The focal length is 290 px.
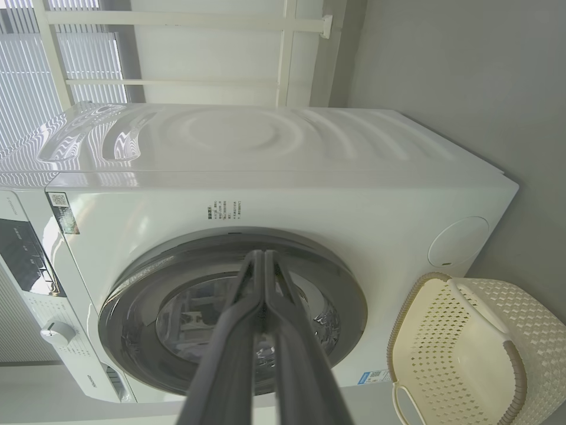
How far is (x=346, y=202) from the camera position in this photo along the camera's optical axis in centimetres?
43.8

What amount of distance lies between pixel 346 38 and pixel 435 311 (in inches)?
36.78

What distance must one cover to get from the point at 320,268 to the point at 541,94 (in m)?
0.432

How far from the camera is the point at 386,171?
0.486m

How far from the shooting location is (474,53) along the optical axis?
0.606 meters

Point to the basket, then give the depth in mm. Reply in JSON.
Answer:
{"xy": [469, 349], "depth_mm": 598}

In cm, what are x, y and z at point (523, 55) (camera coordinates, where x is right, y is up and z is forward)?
(38.8, 25.4, 50.7)

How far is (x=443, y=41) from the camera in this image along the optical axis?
69.1 cm

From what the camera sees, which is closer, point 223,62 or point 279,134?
point 279,134

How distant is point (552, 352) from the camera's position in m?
0.373

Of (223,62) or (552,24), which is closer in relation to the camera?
(552,24)

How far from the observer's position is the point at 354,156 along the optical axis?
0.533 meters

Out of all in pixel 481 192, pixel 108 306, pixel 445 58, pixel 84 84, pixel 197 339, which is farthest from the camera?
pixel 84 84

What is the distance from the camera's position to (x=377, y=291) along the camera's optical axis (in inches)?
21.97

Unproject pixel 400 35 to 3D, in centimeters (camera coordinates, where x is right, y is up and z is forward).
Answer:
(31.6, 48.1, 84.8)

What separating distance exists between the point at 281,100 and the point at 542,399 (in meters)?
1.215

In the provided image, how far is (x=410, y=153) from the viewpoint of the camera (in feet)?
1.853

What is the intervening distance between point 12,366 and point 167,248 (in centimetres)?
259.3
